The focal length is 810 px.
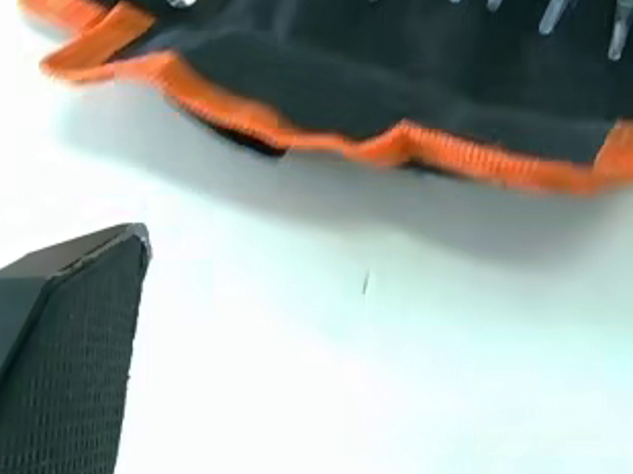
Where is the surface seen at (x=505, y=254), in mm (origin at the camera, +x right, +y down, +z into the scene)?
(41, 4, 175)

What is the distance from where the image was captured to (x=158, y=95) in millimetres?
205

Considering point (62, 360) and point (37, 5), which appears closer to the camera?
point (62, 360)

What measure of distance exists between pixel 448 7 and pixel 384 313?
0.09m

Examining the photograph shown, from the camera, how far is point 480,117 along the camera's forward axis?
18.6cm

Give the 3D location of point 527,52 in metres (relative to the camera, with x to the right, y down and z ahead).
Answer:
(0.055, -0.048, 0.204)

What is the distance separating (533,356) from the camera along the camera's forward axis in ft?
0.53

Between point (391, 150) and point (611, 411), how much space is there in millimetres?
69

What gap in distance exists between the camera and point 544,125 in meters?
0.18

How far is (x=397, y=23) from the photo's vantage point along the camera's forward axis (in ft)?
0.70

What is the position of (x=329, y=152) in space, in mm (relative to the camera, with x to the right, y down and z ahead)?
(3, -21, 193)

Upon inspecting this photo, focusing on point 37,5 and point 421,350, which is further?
point 37,5

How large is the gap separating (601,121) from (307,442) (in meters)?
0.10

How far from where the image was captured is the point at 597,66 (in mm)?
201

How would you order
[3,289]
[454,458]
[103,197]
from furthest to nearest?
1. [103,197]
2. [454,458]
3. [3,289]

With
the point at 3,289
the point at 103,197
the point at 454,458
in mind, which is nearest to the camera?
the point at 3,289

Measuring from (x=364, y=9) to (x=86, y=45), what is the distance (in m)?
0.08

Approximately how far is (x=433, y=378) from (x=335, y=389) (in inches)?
0.77

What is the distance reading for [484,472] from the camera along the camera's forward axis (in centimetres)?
15.1

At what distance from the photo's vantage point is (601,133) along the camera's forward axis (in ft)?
0.60

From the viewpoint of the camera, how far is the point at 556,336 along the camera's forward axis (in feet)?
0.54

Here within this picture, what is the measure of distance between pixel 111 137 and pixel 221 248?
1.75 inches

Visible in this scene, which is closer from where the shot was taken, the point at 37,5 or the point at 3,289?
the point at 3,289
